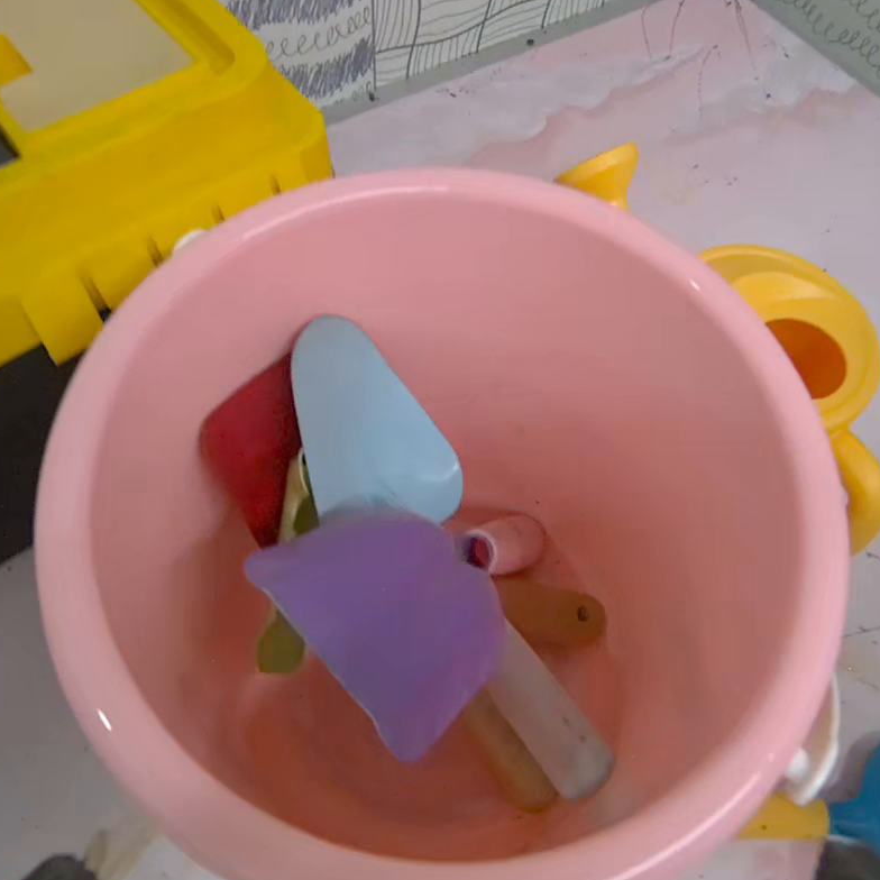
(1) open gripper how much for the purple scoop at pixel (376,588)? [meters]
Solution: Approx. 0.067 m
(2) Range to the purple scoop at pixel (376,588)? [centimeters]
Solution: Approx. 21.9 cm
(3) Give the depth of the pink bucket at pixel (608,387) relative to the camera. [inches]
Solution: Approx. 11.5 in
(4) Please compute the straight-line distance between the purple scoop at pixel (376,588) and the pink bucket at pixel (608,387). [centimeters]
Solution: Approx. 12.6 cm
